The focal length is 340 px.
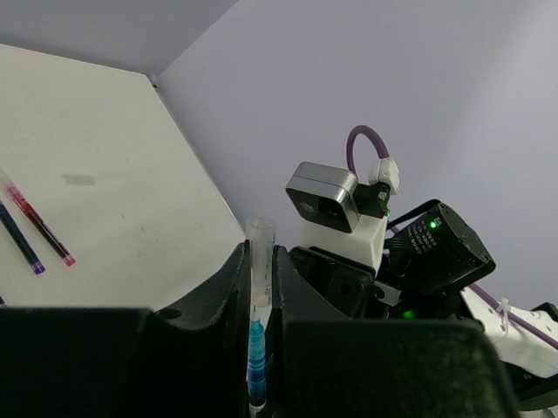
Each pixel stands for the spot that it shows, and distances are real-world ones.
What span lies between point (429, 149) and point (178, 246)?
0.53m

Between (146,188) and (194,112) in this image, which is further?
(194,112)

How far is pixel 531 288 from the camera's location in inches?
27.26

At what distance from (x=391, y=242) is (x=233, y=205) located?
609 millimetres

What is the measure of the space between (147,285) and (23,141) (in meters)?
0.25

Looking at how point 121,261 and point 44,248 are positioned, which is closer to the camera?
point 44,248

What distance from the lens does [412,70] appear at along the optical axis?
66.8 centimetres

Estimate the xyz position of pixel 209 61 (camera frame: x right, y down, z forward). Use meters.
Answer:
(-0.158, -0.348, 0.788)

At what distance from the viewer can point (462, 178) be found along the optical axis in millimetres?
684

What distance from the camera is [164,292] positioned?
512 mm

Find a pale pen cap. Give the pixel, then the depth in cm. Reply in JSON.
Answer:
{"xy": [260, 244], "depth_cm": 15.1}

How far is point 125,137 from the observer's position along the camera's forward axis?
608 millimetres

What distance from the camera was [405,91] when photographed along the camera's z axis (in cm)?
68.0

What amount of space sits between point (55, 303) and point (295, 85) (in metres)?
0.60

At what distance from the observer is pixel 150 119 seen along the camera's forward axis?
0.70 metres

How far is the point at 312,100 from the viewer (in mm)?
739

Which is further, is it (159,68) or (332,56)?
(159,68)

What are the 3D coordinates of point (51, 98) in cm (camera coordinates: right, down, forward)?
(-34.2, -17.0, 50.9)
